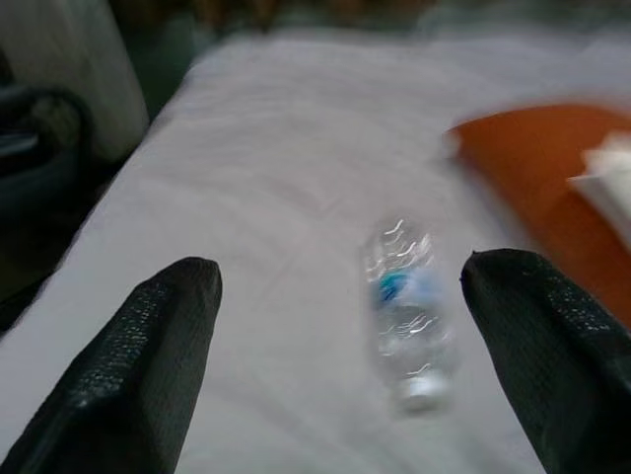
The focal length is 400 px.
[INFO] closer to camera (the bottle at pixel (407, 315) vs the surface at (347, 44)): the bottle at pixel (407, 315)
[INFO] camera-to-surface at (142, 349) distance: 6.1 cm
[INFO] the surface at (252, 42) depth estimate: 97.9 cm
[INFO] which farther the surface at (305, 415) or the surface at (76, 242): the surface at (76, 242)
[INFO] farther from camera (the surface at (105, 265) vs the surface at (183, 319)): the surface at (105, 265)
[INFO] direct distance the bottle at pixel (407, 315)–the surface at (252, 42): 86.2 cm
